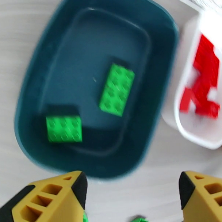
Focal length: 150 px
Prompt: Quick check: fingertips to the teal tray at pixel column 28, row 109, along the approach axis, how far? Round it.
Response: 8 cm

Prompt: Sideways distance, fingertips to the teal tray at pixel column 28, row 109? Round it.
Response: left: 12 cm

